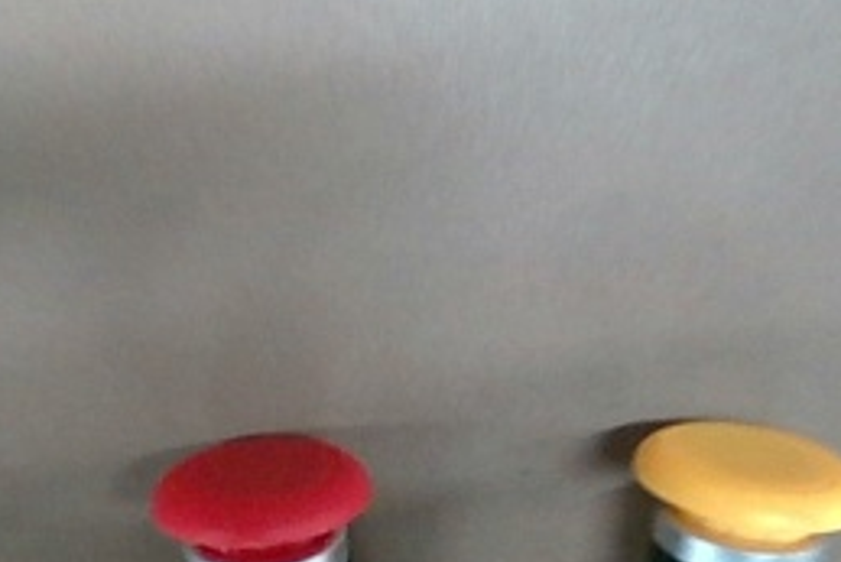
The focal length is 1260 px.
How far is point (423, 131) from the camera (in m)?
0.226
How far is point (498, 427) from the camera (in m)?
0.234
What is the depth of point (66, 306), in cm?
23.2
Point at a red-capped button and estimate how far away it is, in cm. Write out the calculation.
Position in the image: (245, 498)
Edge pixels: (154, 500), (368, 500)
Size in pixels = 368 - 154 = 214 px
Physical size ≈ 3.7 cm
Distance = focal length * physical size / size in pixels = 1260 * 3.7 / 214 = 21.8 cm
